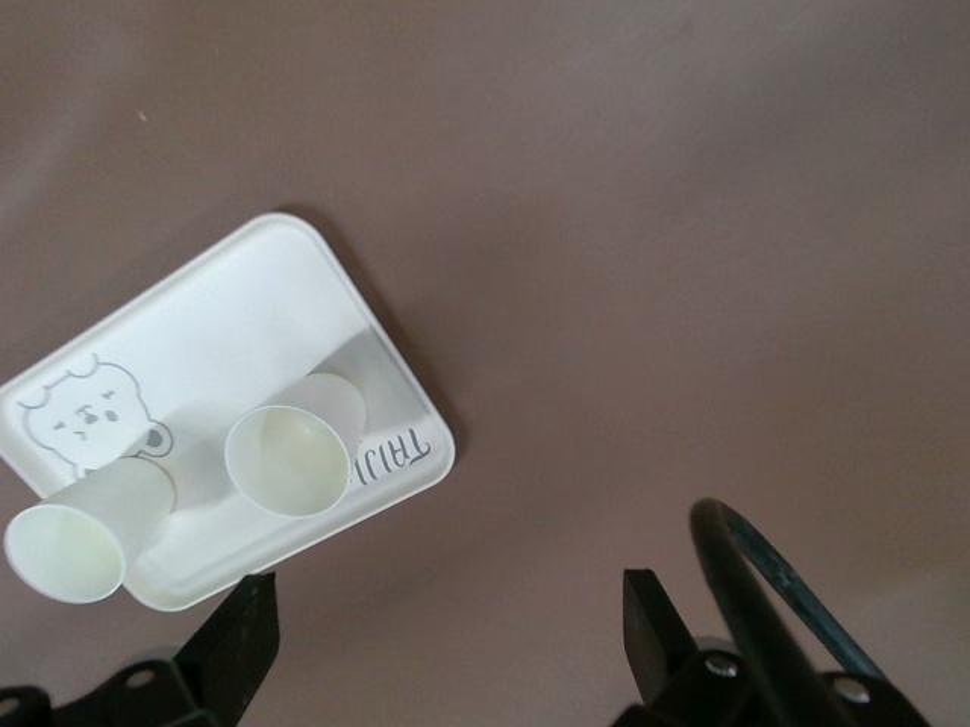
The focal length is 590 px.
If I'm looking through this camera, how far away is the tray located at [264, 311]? 15.8 in
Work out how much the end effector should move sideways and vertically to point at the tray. 5.5 in left and 2.7 in up
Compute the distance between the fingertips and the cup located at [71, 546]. 14.2 in
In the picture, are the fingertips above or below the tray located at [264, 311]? below
